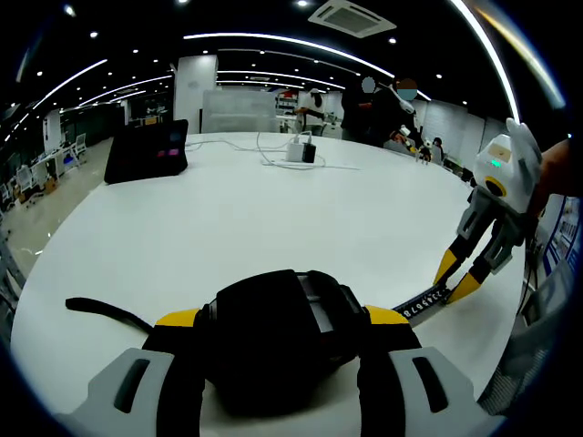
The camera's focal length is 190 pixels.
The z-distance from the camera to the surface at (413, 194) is 45.9 cm.
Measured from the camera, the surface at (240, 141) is 71.7 cm away.
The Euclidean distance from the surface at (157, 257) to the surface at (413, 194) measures 58.4 cm.
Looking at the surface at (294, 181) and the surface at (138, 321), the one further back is the surface at (294, 181).
